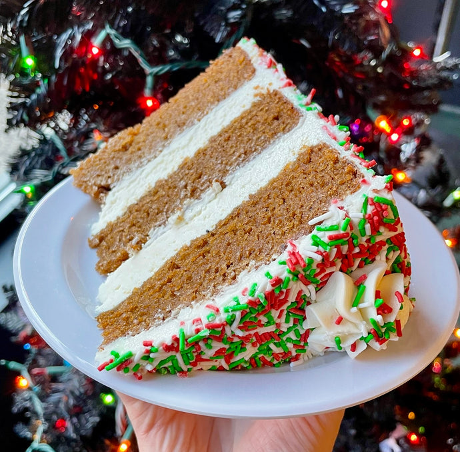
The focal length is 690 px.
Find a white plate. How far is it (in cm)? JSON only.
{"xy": [223, 395], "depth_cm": 25.8}
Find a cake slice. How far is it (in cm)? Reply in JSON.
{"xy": [241, 231], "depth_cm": 29.4}
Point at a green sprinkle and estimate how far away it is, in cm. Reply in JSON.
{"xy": [119, 361], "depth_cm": 25.8}
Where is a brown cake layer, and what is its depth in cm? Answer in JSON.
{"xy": [237, 241], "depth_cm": 29.2}
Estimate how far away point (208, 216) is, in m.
0.31
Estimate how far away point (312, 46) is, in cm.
35.6
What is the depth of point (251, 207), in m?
0.30
